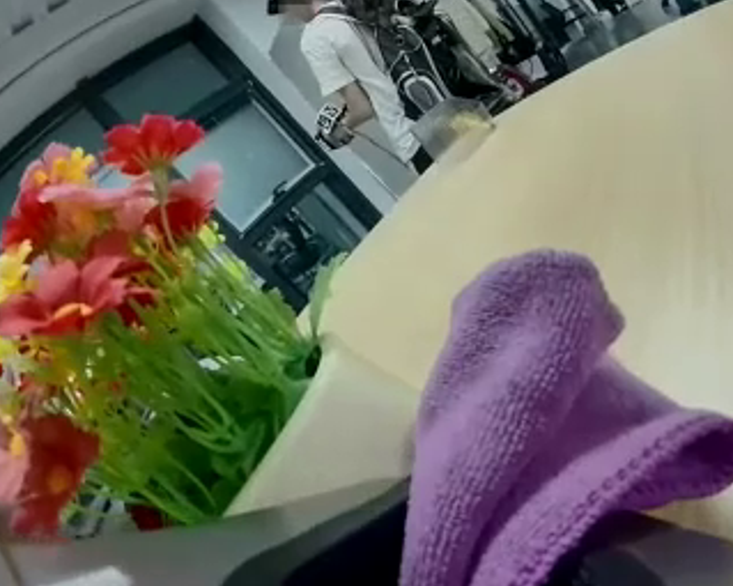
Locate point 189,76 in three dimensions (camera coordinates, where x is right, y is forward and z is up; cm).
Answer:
(-143.8, 246.2, 165.2)

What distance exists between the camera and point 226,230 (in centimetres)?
233.0

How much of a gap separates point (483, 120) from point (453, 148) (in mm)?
95

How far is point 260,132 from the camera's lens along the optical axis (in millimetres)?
2587

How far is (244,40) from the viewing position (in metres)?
2.216

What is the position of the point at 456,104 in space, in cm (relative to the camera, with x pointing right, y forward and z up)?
(16.8, 65.2, 39.0)

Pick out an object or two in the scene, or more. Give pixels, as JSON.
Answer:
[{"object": "purple cloth", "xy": [531, 442]}]

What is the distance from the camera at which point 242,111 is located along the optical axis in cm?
253.1

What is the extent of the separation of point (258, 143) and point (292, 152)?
0.270 meters

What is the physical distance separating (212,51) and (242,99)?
51.8cm

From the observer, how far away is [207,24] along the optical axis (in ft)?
7.508

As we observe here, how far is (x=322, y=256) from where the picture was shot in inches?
114.32

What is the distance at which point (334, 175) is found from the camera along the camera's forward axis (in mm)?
2815

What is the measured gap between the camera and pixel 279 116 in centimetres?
258.4
